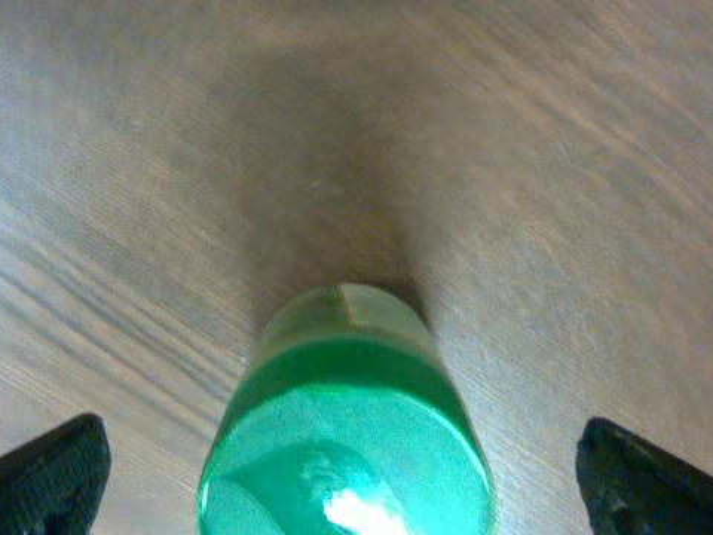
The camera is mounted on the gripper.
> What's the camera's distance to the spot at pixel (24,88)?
It's about 0.162 metres away.
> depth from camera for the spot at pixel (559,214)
Roughly 0.177 metres.
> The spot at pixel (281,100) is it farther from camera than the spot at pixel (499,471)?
no
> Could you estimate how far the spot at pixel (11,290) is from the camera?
About 0.177 metres.
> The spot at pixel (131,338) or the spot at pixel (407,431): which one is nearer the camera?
Looks like the spot at pixel (407,431).
